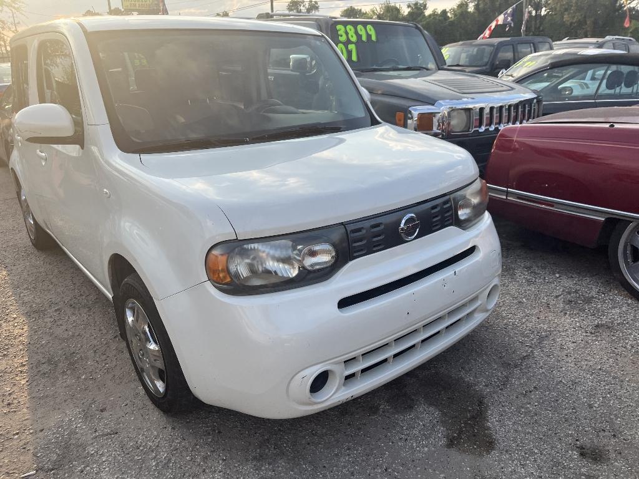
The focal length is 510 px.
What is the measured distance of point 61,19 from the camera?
3.02 m

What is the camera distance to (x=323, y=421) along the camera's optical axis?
7.97ft

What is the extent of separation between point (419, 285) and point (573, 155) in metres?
1.98

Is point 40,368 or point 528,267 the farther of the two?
point 528,267

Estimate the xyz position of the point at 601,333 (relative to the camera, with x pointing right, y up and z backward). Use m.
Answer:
(1.67, -0.56, -3.04)

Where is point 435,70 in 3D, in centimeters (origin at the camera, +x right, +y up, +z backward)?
(145, 210, -639)

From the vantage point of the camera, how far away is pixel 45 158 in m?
3.19

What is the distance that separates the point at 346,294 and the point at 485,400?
1.10 metres

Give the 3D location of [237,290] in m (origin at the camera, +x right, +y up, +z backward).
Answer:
(-0.30, -0.18, -1.86)

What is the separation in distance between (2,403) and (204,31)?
227 cm

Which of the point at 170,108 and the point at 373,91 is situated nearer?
the point at 170,108

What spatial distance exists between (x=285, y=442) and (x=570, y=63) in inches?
235

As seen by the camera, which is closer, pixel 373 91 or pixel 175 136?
pixel 175 136

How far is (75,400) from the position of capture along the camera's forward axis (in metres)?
2.61

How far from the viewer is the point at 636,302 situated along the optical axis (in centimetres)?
335

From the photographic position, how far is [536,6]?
47.9 meters

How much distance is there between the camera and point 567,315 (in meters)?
3.26

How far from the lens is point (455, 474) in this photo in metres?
2.09

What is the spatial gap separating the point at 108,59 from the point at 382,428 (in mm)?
2261

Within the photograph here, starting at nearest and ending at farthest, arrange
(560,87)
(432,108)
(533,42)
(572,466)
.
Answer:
(572,466), (432,108), (560,87), (533,42)

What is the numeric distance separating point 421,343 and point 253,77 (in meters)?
1.82

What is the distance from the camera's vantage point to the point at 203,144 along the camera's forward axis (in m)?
2.50

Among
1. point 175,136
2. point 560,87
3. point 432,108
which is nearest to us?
point 175,136
